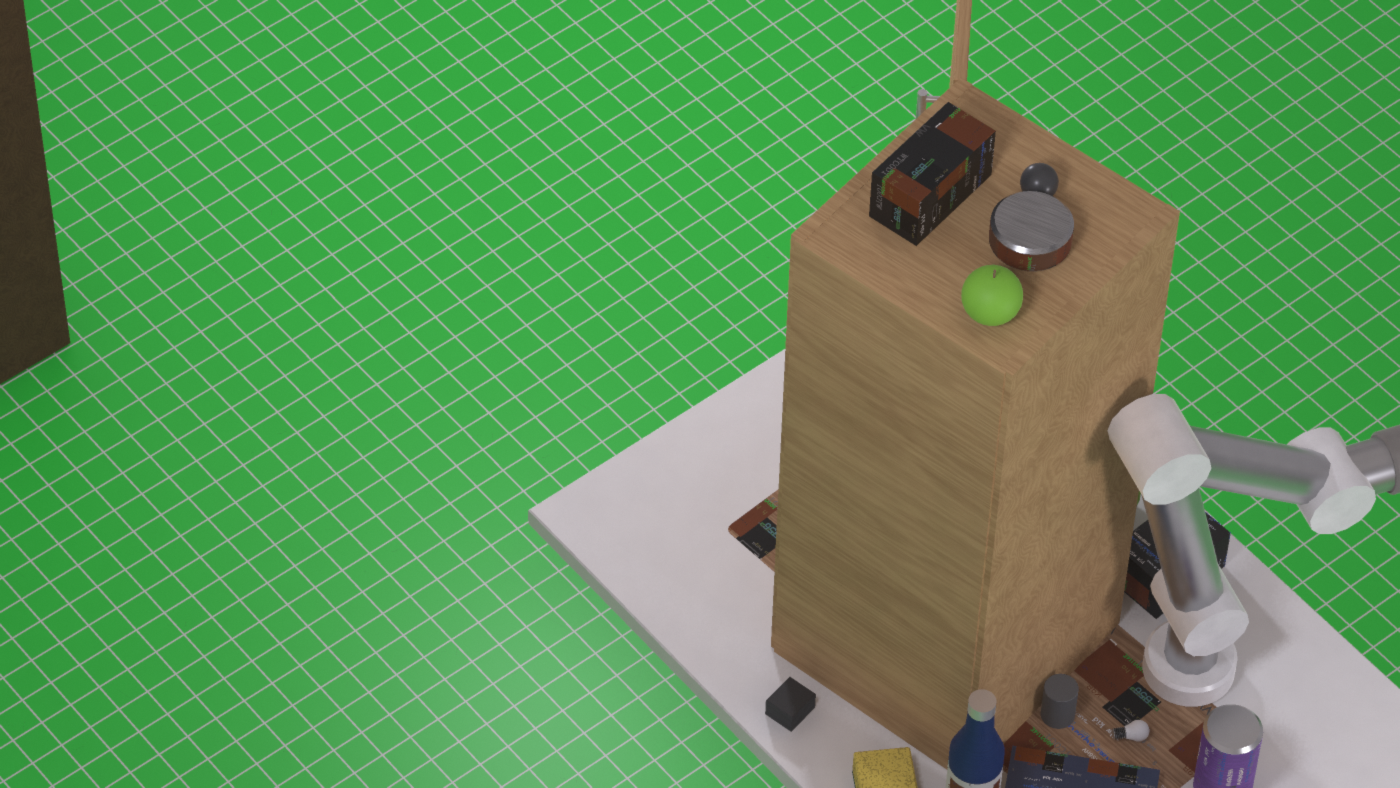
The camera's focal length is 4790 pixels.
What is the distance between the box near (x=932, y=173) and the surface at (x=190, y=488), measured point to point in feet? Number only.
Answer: 6.1
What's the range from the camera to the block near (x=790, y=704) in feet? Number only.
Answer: 17.6
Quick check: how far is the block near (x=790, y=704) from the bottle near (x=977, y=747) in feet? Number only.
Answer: 0.9
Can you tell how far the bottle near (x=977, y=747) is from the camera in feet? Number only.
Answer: 17.0
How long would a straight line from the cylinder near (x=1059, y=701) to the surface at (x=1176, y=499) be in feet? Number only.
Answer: 1.2
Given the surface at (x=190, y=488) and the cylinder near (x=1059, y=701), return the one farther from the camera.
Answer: surface at (x=190, y=488)
